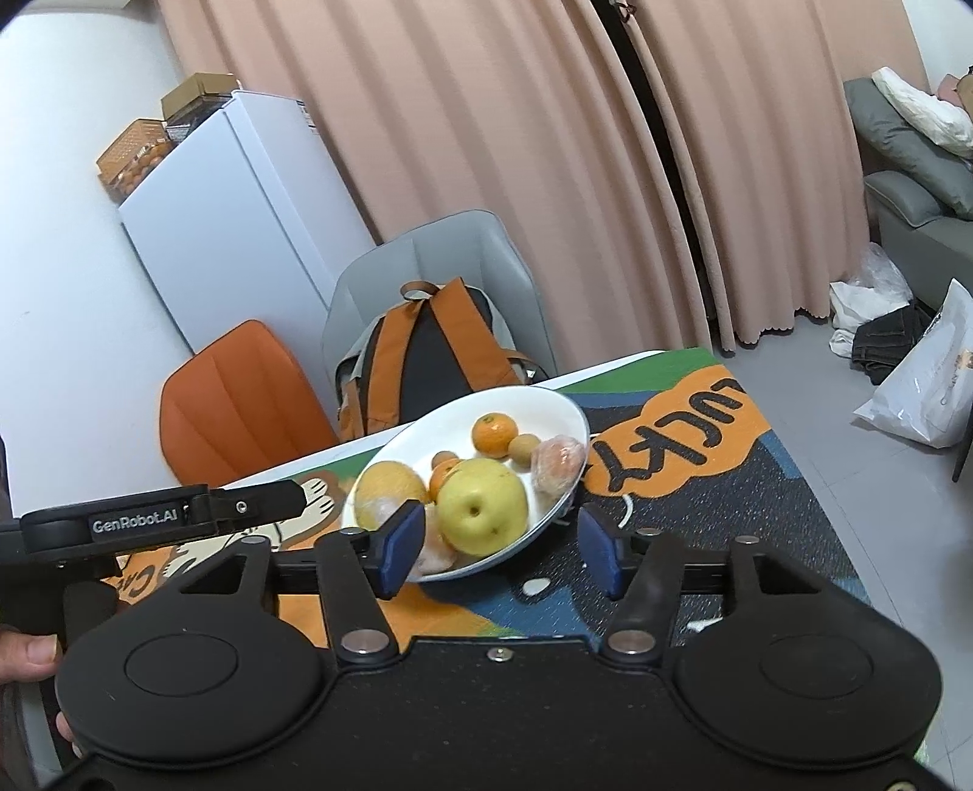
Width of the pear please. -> The pear: about 56 millimeters.
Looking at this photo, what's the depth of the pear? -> Depth: 256 millimeters.
